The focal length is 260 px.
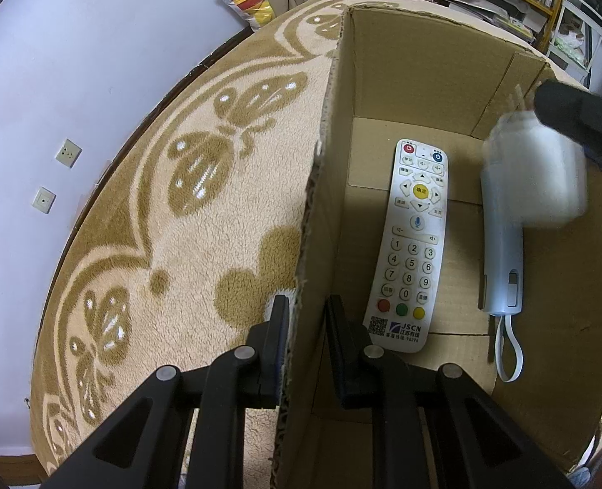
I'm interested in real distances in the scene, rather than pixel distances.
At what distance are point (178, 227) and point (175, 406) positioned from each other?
7.23 inches

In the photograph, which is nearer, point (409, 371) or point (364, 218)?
point (409, 371)

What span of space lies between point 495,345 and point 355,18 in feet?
0.737

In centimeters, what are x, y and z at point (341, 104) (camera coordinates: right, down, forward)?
(1.7, -6.0, 9.7)

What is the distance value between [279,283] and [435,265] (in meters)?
0.104

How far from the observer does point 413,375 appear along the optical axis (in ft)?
0.226

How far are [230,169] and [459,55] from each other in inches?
8.05

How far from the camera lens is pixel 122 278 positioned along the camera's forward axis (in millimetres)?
212

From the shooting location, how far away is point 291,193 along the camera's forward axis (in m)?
0.196

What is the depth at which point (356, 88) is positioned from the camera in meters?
0.161

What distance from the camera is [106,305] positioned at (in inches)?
8.18

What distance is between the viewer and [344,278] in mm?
163

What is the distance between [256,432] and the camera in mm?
148

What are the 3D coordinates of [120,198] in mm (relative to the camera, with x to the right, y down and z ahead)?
(-216, -53, 248)

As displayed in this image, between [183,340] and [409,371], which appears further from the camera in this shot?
[183,340]

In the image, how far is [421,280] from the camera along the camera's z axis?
13.9 cm

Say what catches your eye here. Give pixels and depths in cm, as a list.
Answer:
- white remote control (412, 248): 14.5 cm

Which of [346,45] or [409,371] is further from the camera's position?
[346,45]
